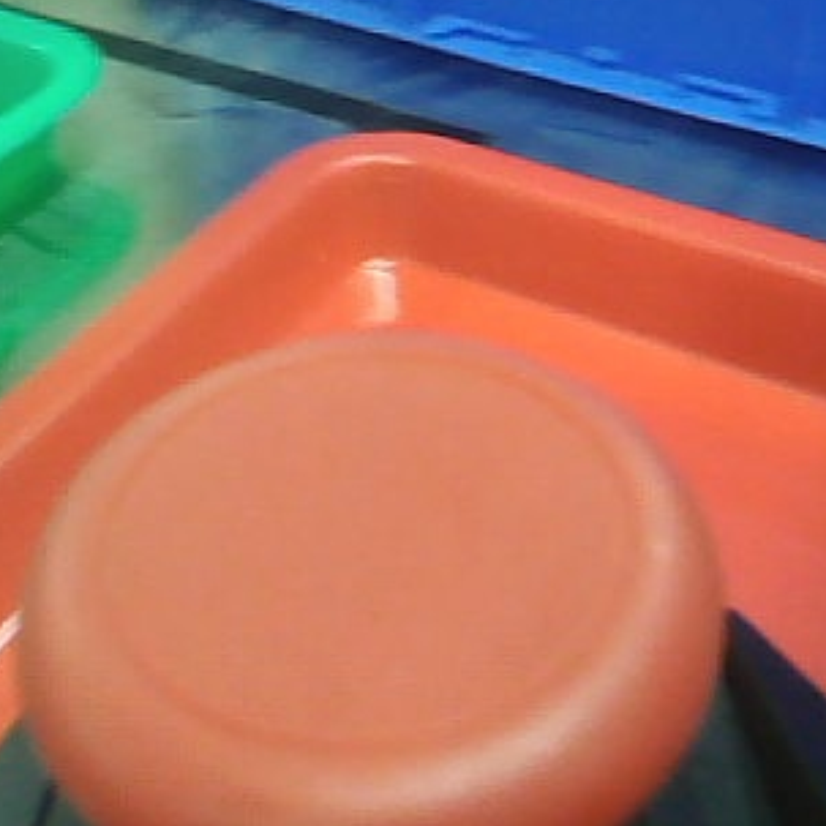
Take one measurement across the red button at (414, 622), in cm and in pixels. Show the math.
Real span ≈ 4.0 cm
Edge pixels: (25, 622), (721, 622)
Apparent span = 721 - 25 = 696 px
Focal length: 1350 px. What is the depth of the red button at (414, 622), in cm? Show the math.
Distance from the camera = focal length × real span / apparent span = 1350 × 4.0 / 696 = 7.8 cm
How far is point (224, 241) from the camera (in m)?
0.339
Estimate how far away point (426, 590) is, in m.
0.077
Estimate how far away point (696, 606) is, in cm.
8.0
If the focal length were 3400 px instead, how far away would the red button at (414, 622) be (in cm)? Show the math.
Distance from the camera = focal length × real span / apparent span = 3400 × 4.0 / 696 = 19.5 cm
